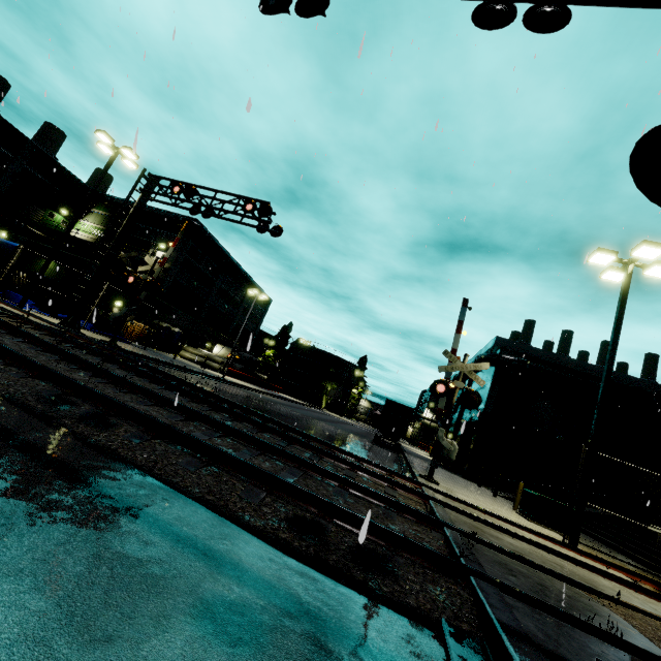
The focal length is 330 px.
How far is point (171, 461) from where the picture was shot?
4355 millimetres

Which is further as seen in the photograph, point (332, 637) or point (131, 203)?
point (131, 203)

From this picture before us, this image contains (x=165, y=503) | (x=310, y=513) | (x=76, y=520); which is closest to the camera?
(x=76, y=520)

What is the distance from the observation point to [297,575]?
298 centimetres

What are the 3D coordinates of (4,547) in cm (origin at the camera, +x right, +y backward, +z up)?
(-198, -200, -132)

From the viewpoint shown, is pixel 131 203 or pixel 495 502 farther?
pixel 131 203

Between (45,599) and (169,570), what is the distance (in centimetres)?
77

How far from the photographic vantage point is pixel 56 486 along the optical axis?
2.86 metres

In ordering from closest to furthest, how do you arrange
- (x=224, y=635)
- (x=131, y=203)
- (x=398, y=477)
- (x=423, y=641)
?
1. (x=224, y=635)
2. (x=423, y=641)
3. (x=398, y=477)
4. (x=131, y=203)

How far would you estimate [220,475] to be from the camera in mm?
4422

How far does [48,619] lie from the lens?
5.49ft

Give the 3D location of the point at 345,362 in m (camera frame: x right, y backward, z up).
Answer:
(3.45, -76.19, -7.26)

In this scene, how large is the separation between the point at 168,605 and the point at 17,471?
1942mm

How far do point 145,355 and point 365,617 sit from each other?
754 inches

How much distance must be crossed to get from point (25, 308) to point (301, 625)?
23.1 metres

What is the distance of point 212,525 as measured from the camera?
3.28 m

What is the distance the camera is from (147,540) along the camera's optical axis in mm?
2623

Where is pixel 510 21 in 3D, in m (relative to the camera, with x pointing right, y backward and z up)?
(2.92, -5.35, 5.01)

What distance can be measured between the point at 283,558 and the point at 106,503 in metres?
1.68

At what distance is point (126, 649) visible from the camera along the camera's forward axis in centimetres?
168

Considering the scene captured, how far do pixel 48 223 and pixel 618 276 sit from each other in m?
51.5

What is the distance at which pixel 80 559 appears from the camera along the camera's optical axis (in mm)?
2154

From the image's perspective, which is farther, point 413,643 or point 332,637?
point 413,643
